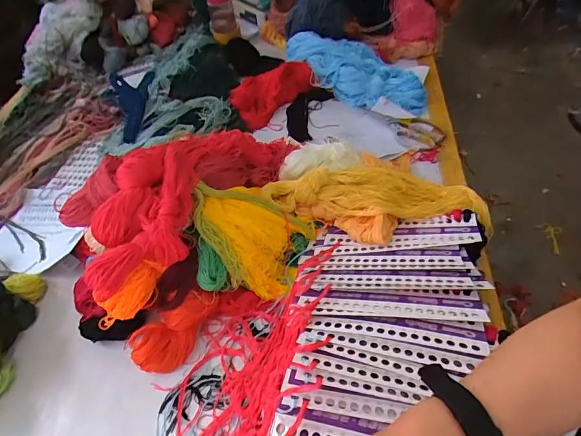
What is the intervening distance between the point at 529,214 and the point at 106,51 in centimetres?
171.1

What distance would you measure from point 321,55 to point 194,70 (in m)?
0.35

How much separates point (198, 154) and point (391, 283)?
36.4 centimetres

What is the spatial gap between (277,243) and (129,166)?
25.7 cm

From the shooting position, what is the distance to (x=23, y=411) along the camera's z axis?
1.807ft

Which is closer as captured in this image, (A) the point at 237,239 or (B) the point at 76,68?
(A) the point at 237,239

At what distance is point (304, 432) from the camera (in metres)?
0.42

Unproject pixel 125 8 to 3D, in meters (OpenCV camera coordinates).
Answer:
(-0.542, -0.688, 1.237)

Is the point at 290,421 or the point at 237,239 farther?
the point at 237,239

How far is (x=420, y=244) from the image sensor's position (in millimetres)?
597

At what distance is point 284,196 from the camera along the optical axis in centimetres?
69.1

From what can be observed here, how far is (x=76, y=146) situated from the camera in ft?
3.17

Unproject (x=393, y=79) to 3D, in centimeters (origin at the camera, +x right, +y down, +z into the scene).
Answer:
(27.0, -36.5, 99.4)

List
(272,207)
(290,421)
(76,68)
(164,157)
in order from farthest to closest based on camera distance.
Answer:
(76,68), (272,207), (164,157), (290,421)

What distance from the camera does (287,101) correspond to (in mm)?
1042

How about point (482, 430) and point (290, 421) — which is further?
point (290, 421)

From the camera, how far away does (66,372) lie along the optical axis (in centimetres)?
58.1

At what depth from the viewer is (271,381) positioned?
0.51 m

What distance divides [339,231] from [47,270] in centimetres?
54.3

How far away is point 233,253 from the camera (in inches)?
23.27

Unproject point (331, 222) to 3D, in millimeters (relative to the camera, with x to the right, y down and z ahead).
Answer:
(75, 9, 685)

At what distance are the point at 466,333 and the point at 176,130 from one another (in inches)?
27.92

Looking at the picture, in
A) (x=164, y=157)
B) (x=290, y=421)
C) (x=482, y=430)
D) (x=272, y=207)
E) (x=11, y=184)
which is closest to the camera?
(x=482, y=430)
